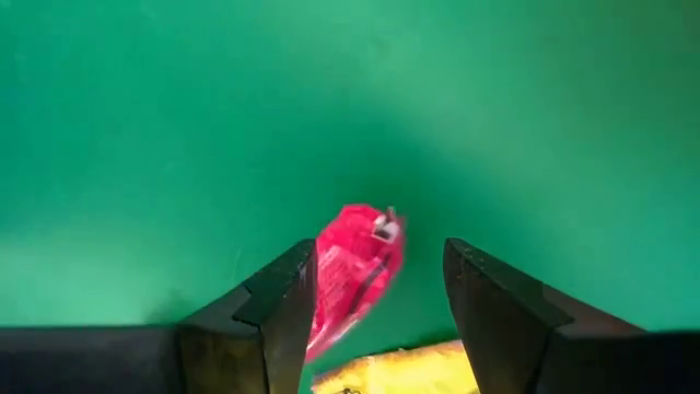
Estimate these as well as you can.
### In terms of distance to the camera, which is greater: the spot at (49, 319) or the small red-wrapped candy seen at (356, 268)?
The spot at (49, 319)

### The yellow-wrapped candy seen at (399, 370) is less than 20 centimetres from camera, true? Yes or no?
Yes

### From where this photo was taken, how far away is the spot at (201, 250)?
Around 14.4 centimetres

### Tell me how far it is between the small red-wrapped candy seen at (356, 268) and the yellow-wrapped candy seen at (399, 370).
Around 4.7 centimetres

